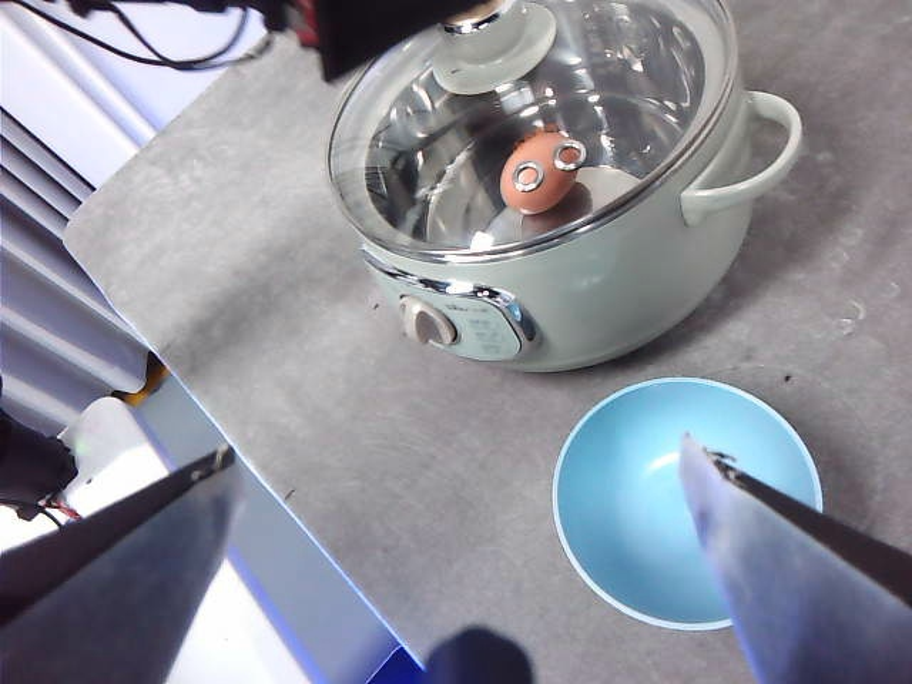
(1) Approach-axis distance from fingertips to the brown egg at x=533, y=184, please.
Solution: Close to 22.3 centimeters.
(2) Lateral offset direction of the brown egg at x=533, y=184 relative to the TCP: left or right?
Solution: The answer is right.
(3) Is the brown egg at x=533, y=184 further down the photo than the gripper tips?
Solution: No.
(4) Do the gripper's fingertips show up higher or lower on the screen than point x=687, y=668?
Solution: In the photo, the gripper's fingertips appear higher than point x=687, y=668.
